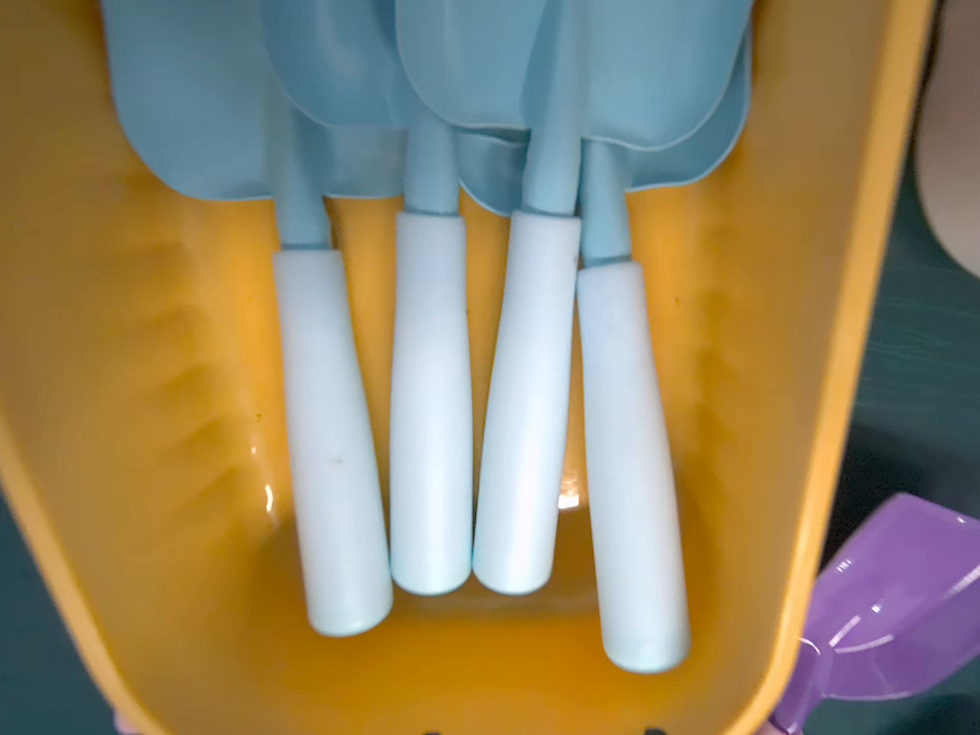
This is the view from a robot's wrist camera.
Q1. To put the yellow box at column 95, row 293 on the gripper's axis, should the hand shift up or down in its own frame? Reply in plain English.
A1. Go up.

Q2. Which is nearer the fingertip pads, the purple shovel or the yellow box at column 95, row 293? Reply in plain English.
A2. That's the yellow box.

